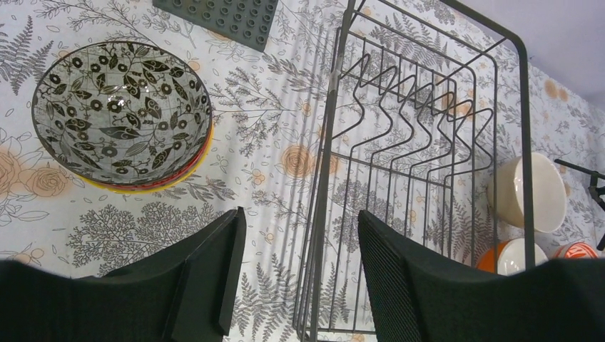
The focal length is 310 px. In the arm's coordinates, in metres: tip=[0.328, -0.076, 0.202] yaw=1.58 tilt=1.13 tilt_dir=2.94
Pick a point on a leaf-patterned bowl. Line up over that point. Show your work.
Leaf-patterned bowl: pixel (122, 115)
Spot straight below the gripper: (228, 227)
Offset right in the image: about -0.104 m
Offset up in the image: about 0.094 m
Image right, in the arm's axes = (cos(yaw), sin(yaw)) = (cos(1.58), sin(1.58)) = (-0.009, 1.000)
Image up, in the arm's axes = (-sin(yaw), cos(yaw)) = (-1.000, -0.009)
Move = offset right * image right + offset up * image up = -0.104 * (-0.009, 1.000) + 0.094 * (-1.000, -0.009) = (-0.093, -0.105) m
Goal = tip + move = (0.328, -0.076) + (-0.093, -0.105) = (0.235, -0.181) m
Distance to move = sqrt((-0.093)^2 + (-0.105)^2) = 0.140 m
Lined up before moving (within 0.02 m)? 0.140 >= 0.02, so no
